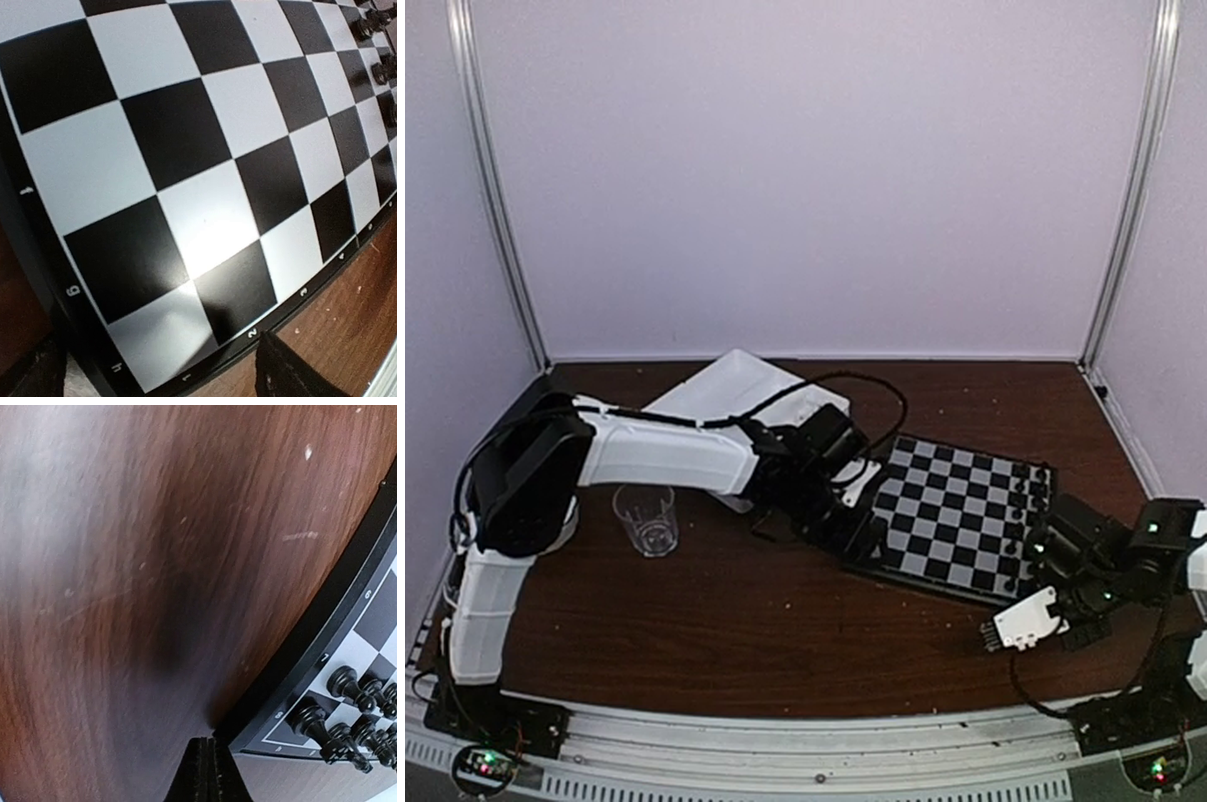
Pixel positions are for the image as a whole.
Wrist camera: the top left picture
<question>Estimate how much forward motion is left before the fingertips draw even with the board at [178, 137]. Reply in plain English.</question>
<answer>The board at [178, 137]: 3.4 centimetres.</answer>
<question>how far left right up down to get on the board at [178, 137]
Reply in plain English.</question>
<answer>0.5 centimetres to the right and 6.5 centimetres up in the gripper's frame.</answer>
